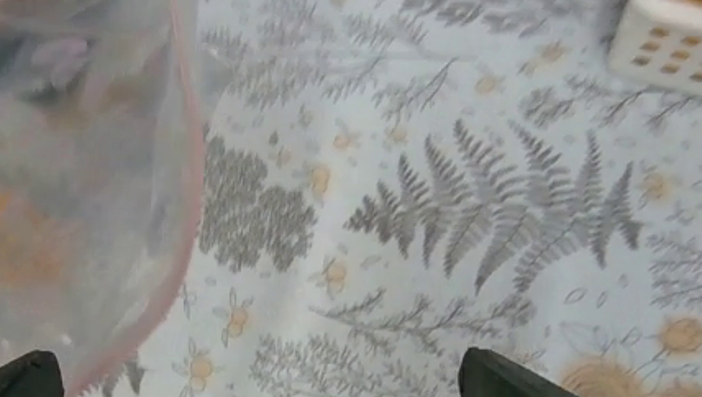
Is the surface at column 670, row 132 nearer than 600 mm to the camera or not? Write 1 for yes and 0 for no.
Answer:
1
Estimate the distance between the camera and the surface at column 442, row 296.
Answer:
398 mm
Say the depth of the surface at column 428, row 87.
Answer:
438 mm
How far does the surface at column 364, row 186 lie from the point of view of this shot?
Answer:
422 mm
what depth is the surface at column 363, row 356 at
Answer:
390 mm
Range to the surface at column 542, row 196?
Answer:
412 mm
